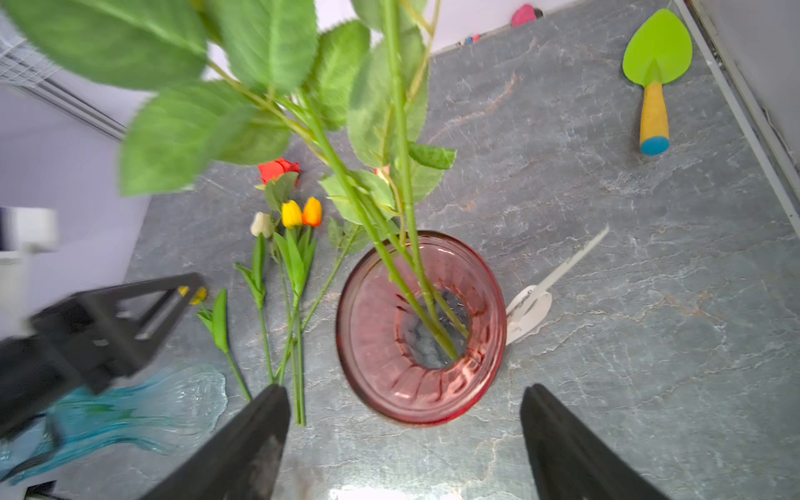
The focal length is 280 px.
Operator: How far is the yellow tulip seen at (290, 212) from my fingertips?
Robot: roughly 42.8 centimeters
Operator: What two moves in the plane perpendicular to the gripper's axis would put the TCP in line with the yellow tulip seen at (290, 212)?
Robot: left 19.0 centimeters; down 7.8 centimeters
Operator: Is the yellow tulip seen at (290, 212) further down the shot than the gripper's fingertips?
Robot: no
